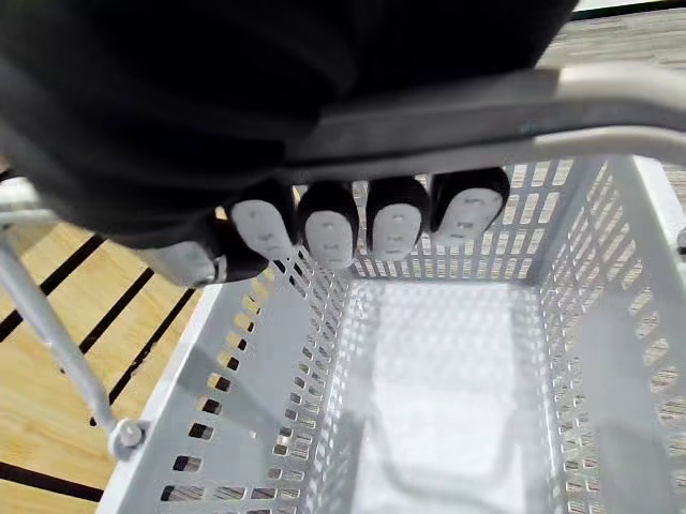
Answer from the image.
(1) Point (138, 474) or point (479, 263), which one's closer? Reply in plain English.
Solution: Point (138, 474) is closer to the camera.
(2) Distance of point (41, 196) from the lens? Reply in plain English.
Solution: Depth: 0.060 m.
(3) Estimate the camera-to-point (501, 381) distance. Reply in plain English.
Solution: Point (501, 381) sits about 0.311 m away.
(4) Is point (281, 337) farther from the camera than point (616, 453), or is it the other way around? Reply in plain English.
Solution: Point (281, 337).
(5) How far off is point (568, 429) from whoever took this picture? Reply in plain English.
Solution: Looks like 0.245 m.
